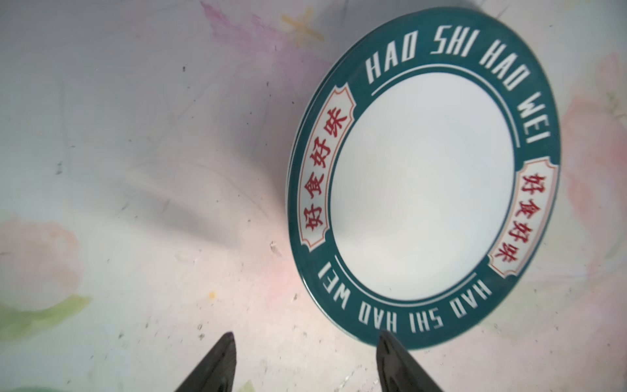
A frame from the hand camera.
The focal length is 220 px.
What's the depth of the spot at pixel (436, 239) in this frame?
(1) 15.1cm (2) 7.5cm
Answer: 1
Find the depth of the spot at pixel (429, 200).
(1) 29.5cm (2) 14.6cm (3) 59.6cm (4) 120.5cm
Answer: 2
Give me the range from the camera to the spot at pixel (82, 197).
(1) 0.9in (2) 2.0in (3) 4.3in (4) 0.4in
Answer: 3
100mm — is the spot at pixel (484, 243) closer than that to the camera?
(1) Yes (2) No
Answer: 2
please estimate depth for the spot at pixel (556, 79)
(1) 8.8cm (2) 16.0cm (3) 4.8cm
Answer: 2
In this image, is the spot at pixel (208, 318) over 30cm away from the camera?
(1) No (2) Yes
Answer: 1
